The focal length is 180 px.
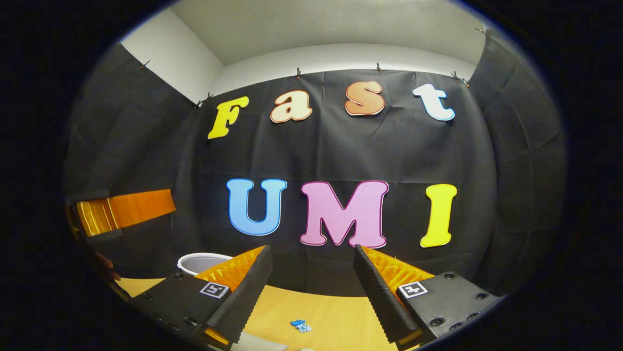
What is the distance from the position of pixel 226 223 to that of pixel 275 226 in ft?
0.930

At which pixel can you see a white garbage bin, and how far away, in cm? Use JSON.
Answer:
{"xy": [201, 261], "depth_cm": 44.1}

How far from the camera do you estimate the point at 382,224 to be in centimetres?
59.1

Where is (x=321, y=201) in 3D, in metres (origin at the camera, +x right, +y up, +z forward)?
(0.038, -0.118, 0.666)

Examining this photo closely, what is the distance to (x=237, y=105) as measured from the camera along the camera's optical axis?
93.2 centimetres

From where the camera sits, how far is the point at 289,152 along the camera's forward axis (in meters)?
0.753

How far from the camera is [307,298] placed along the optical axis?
563 millimetres

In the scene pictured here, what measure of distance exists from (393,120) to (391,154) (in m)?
0.188

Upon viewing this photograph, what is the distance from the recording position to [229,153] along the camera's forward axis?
0.840 meters

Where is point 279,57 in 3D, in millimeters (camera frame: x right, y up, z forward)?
(-312, 1322, 1293)

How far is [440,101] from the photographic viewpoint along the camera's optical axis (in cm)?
60.3

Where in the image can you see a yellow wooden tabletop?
[335,319]

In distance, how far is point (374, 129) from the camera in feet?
2.209

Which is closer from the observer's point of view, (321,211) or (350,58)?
(321,211)

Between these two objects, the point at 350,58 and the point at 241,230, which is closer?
the point at 241,230

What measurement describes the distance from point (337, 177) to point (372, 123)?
1.036 ft

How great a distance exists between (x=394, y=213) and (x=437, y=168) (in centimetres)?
28.4

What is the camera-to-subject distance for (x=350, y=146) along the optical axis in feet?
2.242

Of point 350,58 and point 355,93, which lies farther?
point 350,58
